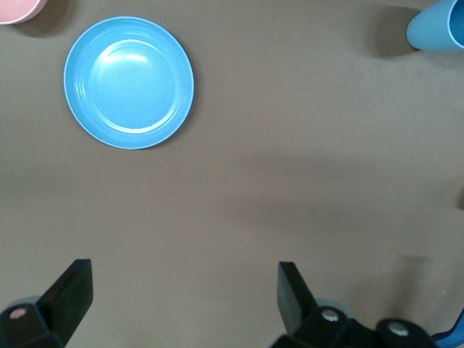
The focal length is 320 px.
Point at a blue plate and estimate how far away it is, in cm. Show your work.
Pixel: (129, 79)
Opposite edges: (128, 17), (128, 148)
Span in pixels = 148 − 17 = 131 px
Real span ≈ 19.9 cm
Distance = focal length × real span / span in pixels = 320 × 19.9 / 131 = 48.6 cm
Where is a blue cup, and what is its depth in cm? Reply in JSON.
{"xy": [439, 28], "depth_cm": 40.9}
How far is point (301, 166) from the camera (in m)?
0.54
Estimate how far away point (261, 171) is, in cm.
53.9
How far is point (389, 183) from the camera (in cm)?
54.5
